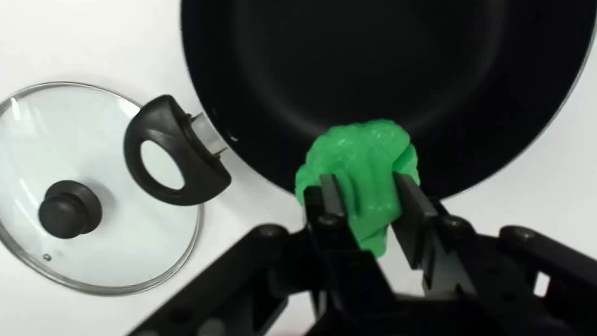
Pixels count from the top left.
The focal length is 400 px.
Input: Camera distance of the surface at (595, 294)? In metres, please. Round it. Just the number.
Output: 0.10
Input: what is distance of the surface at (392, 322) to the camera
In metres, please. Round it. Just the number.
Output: 0.08
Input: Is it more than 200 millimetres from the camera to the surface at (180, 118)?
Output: yes
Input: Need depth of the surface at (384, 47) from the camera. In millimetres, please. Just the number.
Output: 348
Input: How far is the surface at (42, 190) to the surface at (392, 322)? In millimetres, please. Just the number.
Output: 459
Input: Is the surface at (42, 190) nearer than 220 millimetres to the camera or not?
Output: no
